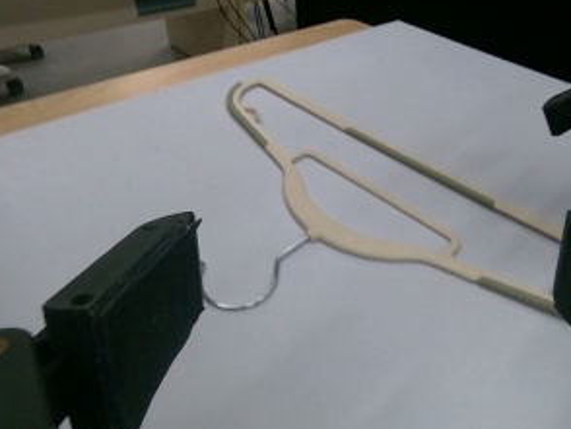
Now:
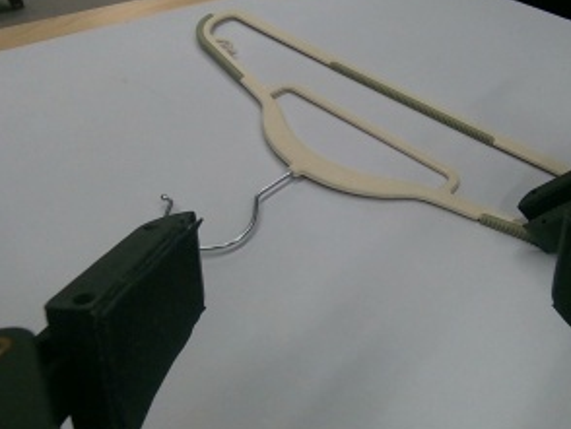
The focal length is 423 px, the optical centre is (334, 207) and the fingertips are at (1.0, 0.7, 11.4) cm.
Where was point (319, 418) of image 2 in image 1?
out of view
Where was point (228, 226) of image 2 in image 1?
[249, 285]
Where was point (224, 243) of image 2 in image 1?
[245, 301]
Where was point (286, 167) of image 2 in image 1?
[304, 231]
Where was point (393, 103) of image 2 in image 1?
[402, 168]
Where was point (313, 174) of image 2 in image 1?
[328, 238]
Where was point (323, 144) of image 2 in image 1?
[337, 208]
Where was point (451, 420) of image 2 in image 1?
out of view
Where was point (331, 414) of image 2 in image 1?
out of view
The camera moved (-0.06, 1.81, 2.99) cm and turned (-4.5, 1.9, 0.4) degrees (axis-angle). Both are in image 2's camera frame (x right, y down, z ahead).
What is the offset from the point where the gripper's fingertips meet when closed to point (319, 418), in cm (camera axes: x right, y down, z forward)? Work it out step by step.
Same point in image 1: out of view, so can't triangulate
Depth ≈ 16.0 cm
Right of the camera = (x - centre x) * depth / focal length = (319 - 334) * 16.0 / 423 = -0.6 cm
Down from the camera = (y - centre y) * depth / focal length = (418 - 207) * 16.0 / 423 = 8.0 cm
From the fingertips = (right, down, depth) - fingertips = (-0.6, 8.0, 16.0) - (1.0, 0.7, 11.4) = (-1.6, 7.3, 4.6) cm
If I closed now, would that point be between the fingertips? no
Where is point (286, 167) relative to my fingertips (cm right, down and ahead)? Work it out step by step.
Same point in image 1: (304, 231)
Lens distortion: small
Corrected for the turn = (304, 231) rotated by (4.5, -1.9, -0.4) degrees = (290, 198)
Disparity in y = 198 - 167 = 31 px
Pixels from centre = 198 - 207 = -9 px
Depth = (focal length * move down - pixels from centre * move ahead) / disparity = (423 * 1.81 - (-9) * 2.99) / 31 = (765.63 - (-26.91)) / 31 = 792.54 / 31 = 25.6 cm
Right of the camera = (x - centre x) * depth / focal length = (286 - 334) * 25.6 / 423 = -2.9 cm
Down from the camera = (y - centre y) * depth / focal length = (167 - 207) * 25.6 / 423 = -2.4 cm
From the fingertips = (right, down, depth) - fingertips = (-2.9, -2.4, 25.6) - (1.0, 0.7, 11.4) = (-3.9, -3.1, 14.2) cm
If I closed now, would that point be between the fingertips? no
